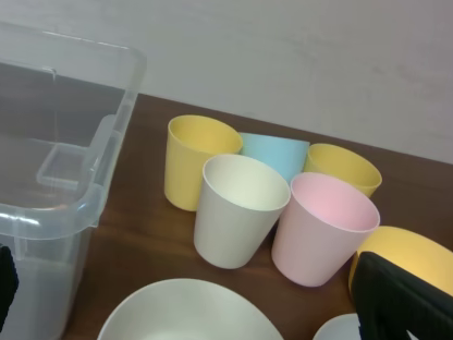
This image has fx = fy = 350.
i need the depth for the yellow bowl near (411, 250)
34.2 centimetres
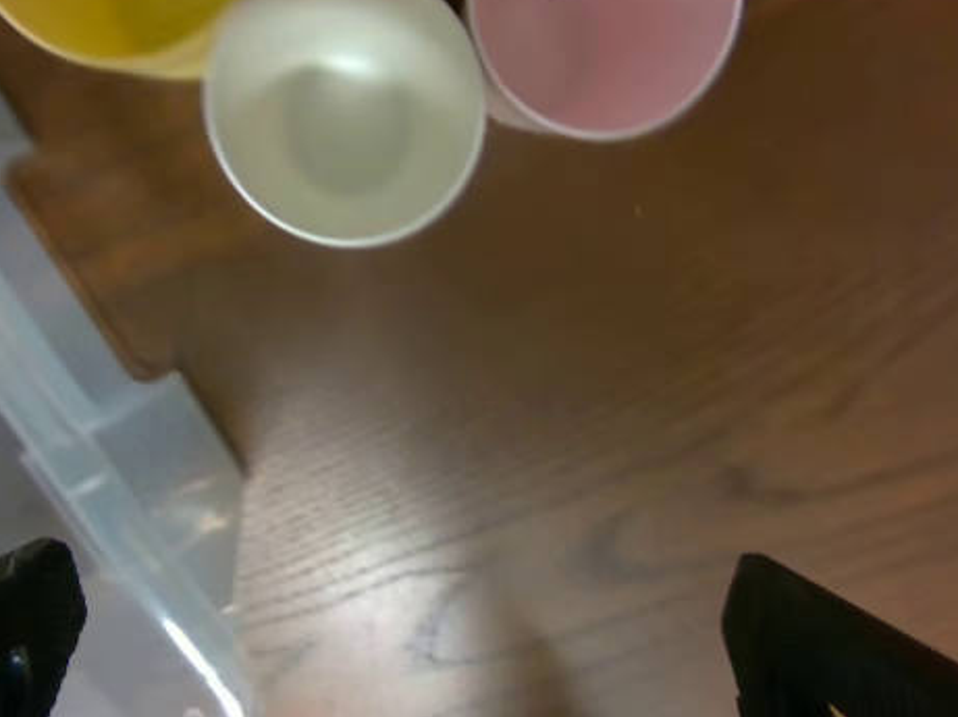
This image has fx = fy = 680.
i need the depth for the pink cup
26.4 centimetres
